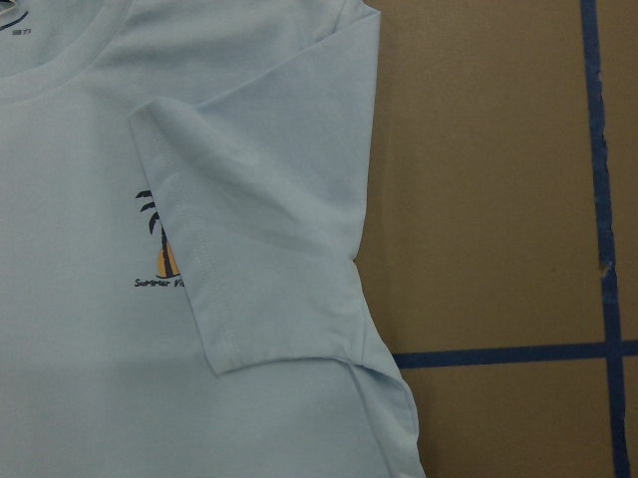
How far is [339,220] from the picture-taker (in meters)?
0.290

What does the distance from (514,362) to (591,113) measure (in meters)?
0.166

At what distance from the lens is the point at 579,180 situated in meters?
0.290

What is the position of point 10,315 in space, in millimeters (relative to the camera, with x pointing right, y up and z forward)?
(-203, -51, 301)

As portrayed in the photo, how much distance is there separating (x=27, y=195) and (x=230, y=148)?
14.0 centimetres

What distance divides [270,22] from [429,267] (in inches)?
7.47

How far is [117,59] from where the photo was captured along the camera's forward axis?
0.306 m

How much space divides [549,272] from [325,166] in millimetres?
156

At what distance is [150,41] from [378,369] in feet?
0.849

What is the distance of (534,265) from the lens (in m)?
0.290

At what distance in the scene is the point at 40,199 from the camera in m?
0.304

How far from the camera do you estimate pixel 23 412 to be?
0.978 feet

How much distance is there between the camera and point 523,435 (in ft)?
0.941

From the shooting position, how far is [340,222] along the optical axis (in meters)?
0.290

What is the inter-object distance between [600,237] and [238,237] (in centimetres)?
22.8

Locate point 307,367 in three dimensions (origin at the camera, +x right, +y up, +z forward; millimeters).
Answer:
(-8, -82, 291)

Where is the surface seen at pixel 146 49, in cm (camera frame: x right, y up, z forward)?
(-11.5, 12.5, 30.5)

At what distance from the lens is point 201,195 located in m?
0.297
